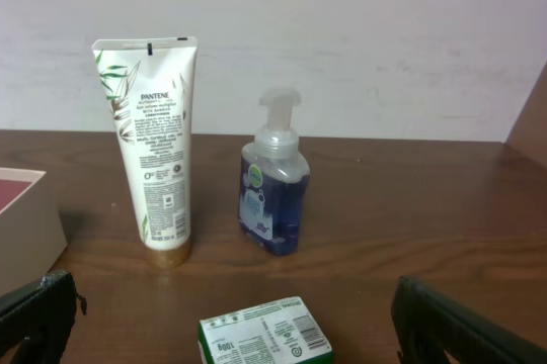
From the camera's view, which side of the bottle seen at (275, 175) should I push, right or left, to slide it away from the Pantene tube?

left

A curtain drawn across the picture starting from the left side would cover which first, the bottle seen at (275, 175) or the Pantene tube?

the Pantene tube

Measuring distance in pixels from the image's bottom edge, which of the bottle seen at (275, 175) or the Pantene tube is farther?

the Pantene tube

